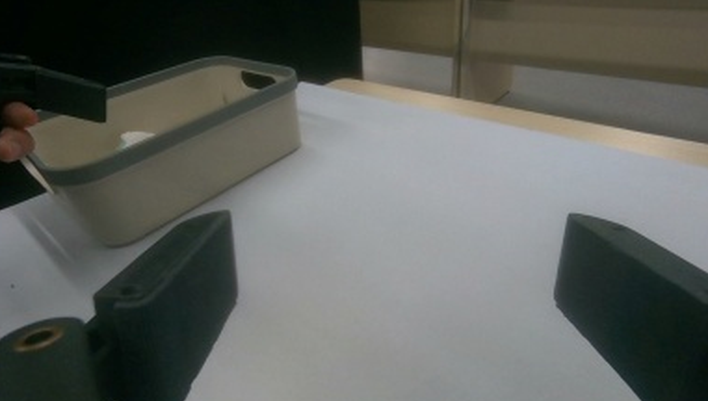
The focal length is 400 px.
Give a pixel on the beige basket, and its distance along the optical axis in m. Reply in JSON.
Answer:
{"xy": [196, 156], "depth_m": 0.384}

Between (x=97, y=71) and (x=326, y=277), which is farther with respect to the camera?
(x=97, y=71)

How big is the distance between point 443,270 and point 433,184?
0.12m

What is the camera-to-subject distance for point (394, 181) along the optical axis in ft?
1.36

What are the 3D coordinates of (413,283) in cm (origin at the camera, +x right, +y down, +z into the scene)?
(4.4, 6.1, 29.7)

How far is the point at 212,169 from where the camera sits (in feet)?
1.33

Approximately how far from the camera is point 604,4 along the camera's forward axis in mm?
1341

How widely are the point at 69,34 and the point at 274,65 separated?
0.68 m

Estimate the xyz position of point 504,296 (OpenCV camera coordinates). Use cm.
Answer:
(10.5, 6.7, 27.8)

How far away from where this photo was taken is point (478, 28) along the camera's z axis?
5.459 ft

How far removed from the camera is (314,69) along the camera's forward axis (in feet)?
4.68

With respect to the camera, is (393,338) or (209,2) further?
(209,2)

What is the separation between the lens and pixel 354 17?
145.3 cm

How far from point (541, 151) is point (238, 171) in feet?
1.07

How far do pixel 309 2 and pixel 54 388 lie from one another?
142.4cm

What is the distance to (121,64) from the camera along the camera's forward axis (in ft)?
3.20

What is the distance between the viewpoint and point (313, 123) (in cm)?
54.8

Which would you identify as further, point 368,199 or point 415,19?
point 415,19
